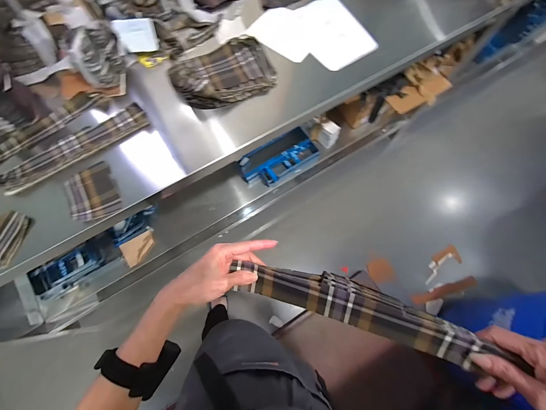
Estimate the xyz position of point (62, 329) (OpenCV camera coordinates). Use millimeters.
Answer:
(-984, 582, 1173)

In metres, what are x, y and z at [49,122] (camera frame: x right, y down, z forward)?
(-0.581, -0.213, 0.659)

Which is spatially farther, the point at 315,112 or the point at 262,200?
the point at 262,200

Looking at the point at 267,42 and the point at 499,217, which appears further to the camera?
the point at 499,217

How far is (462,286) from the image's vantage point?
121.8cm

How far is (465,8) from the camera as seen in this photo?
127.2cm

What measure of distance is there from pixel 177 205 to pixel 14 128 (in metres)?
0.62

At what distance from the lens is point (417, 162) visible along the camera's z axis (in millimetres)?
1800

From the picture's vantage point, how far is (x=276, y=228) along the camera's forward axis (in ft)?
4.58

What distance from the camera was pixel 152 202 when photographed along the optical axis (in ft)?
3.79

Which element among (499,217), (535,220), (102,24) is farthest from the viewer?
(499,217)

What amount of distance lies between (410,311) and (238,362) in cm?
32.8

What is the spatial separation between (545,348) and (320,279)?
0.22 meters

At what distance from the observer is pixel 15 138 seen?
625 mm

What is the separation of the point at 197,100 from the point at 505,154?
162.2 centimetres

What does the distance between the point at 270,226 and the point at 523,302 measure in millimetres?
977

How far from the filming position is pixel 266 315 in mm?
1211

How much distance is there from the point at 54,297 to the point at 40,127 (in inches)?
30.74

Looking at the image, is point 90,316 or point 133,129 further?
point 90,316

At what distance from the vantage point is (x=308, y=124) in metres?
1.26

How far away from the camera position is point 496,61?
133.4 centimetres

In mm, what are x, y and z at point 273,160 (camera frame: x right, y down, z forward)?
(-1, -206, 1237)

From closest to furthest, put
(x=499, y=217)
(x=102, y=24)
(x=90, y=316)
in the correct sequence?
(x=102, y=24)
(x=90, y=316)
(x=499, y=217)
